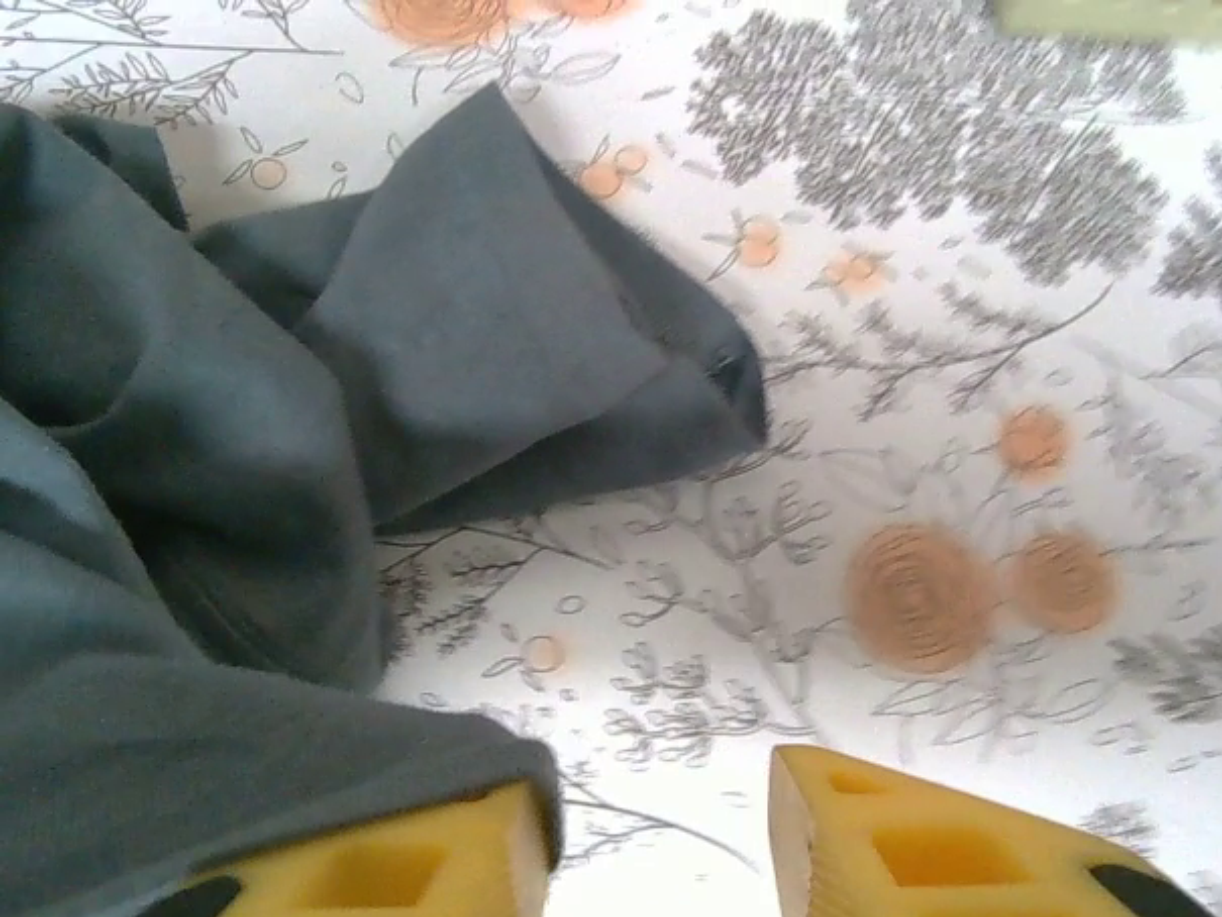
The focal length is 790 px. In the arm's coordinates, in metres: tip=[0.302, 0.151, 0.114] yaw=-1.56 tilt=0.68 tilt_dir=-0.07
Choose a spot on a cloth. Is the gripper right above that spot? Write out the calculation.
Cloth: at (451, 344)
Going straight down, the gripper lands at: (629, 729)
Error right in the image: about -0.041 m
Error up in the image: about 0.086 m
Image right, in the arm's axes = (cos(yaw), sin(yaw)) = (cos(-1.56), sin(-1.56)) = (0.011, -1.000)
Image up, in the arm's axes = (-sin(yaw), cos(yaw)) = (1.000, 0.011)
Move = error right * image right + error up * image up = -0.041 * (0.011, -1.000) + 0.086 * (1.000, 0.011) = (0.086, 0.042) m
Target = tip + move = (0.302, 0.151) + (0.086, 0.042) = (0.388, 0.193) m
Distance to move = sqrt(0.086^2 + 0.042^2) = 0.096 m
Lined up (within 0.02 m)? 0.096 >= 0.02, so no
